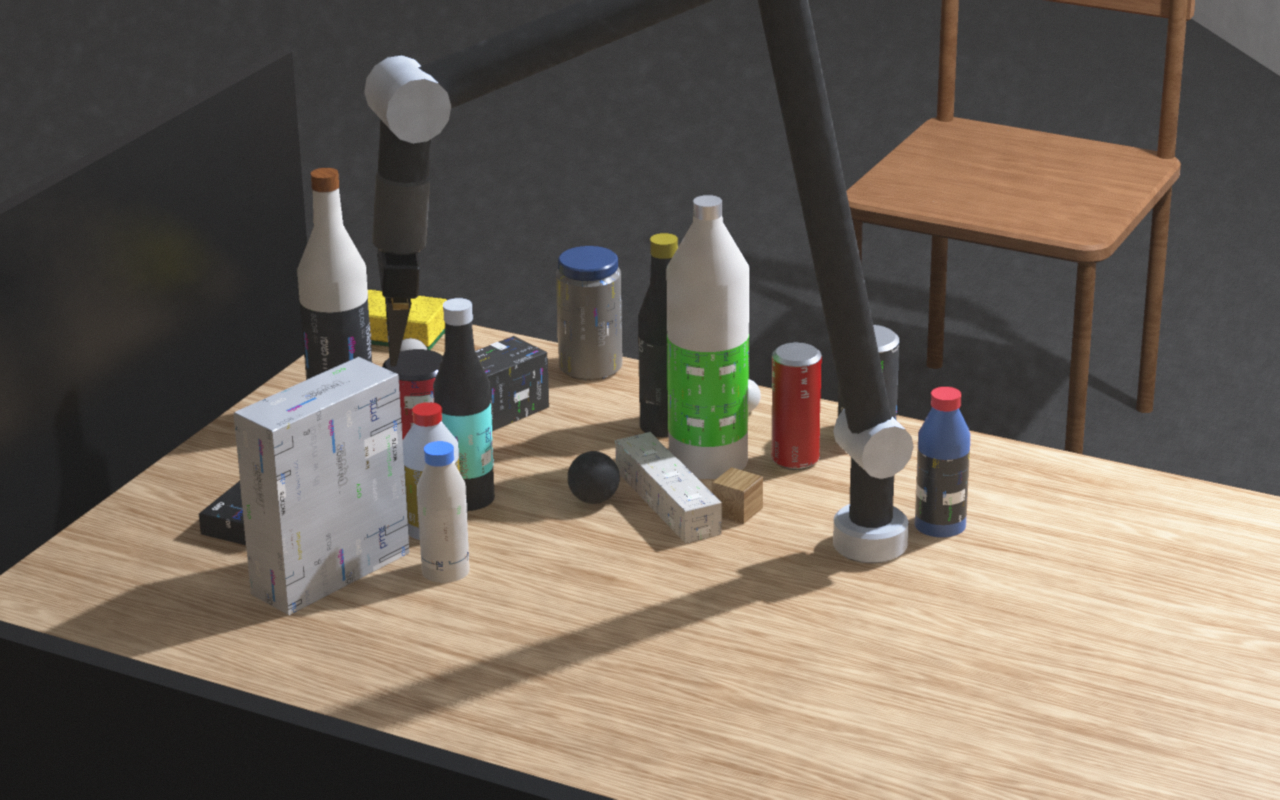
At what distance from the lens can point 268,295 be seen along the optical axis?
3.241m

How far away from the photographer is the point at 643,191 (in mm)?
5294

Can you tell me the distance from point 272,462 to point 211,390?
0.648m

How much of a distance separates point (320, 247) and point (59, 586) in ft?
1.573

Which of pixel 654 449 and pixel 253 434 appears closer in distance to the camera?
pixel 253 434

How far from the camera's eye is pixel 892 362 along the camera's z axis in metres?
2.885

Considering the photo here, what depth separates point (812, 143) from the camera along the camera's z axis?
97.10 inches

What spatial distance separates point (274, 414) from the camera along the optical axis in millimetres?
2558

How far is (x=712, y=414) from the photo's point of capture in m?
2.825

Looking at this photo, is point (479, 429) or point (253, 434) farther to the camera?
point (479, 429)

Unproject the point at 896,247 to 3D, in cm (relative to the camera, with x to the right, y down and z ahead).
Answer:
(49.3, -29.3, 503.0)

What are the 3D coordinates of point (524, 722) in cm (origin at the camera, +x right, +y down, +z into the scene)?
(-10.8, 30.2, 245.1)

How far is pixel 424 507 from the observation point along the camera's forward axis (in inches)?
104.01

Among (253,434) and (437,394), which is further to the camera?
(437,394)

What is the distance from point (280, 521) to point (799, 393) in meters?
0.599

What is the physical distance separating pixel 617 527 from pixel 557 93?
10.293 ft

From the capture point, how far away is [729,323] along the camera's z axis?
109.51 inches

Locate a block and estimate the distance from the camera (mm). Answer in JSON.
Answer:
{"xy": [739, 494], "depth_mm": 2759}

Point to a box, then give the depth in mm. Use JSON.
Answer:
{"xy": [322, 484], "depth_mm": 2601}
